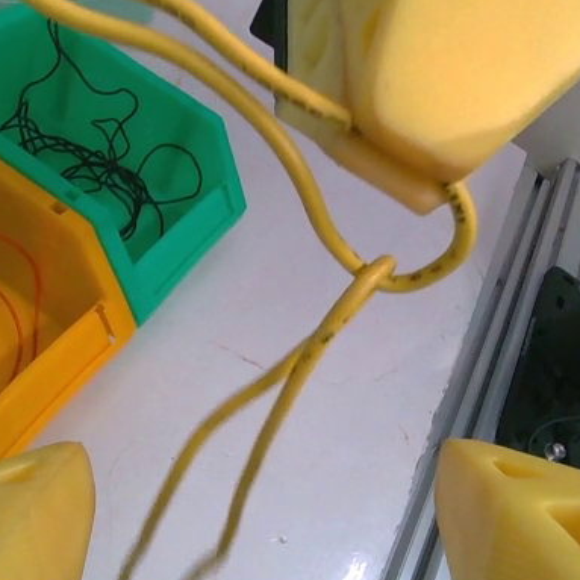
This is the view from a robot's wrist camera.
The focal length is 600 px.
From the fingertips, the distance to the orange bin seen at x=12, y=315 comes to 25.4 centimetres.
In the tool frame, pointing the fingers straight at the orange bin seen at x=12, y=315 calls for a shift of 13.0 centimetres to the left and 9.5 centimetres down.
